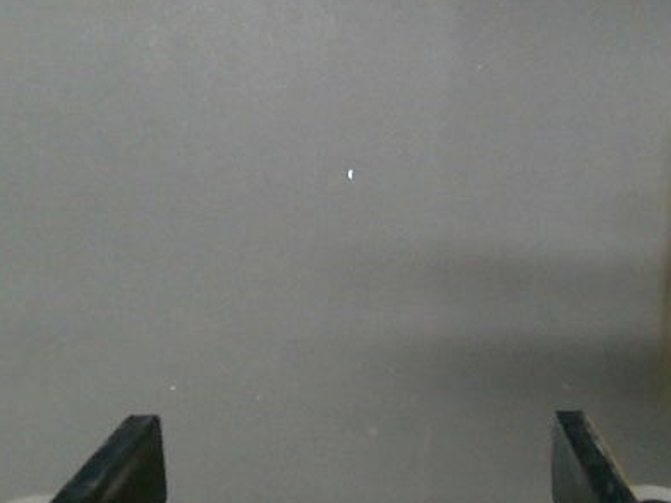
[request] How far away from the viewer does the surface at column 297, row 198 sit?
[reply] around 0.504 meters
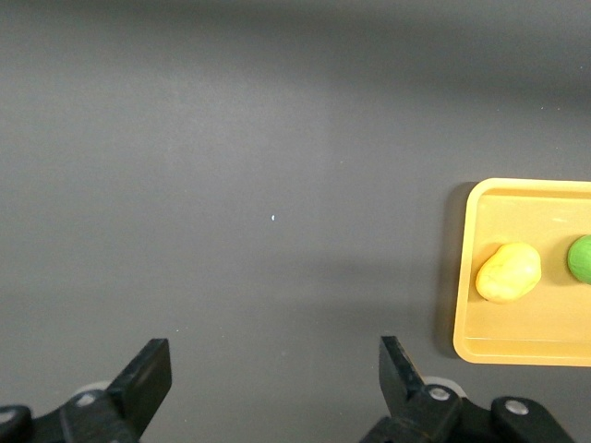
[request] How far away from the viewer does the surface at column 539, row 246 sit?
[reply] around 0.515 meters
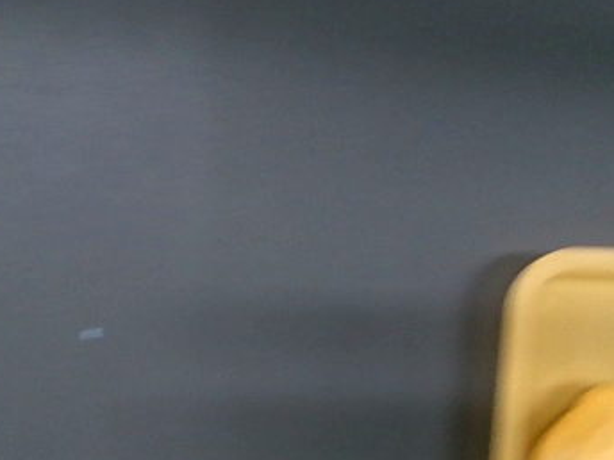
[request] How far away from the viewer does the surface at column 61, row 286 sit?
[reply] around 0.431 meters
